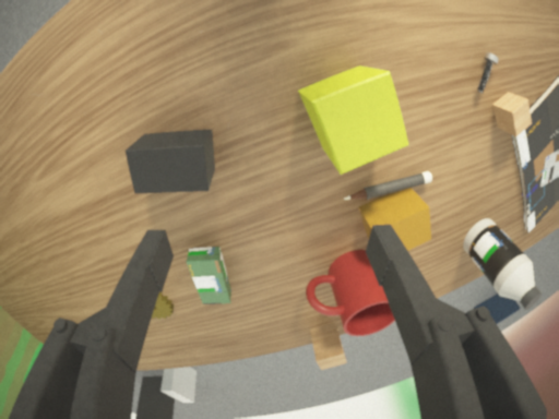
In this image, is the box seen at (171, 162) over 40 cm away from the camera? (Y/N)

N

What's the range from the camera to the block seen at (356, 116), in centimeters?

Approximately 16.2 cm.

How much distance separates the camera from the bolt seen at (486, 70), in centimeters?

About 18.6 cm from the camera.

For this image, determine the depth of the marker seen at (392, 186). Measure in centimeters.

I'd estimate 24.9 cm.

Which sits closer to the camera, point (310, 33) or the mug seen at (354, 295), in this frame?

point (310, 33)

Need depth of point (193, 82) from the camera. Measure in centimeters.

Maybe 19.1 cm.

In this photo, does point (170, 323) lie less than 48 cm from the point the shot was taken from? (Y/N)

Y

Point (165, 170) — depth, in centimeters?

Estimated at 18.5 cm.

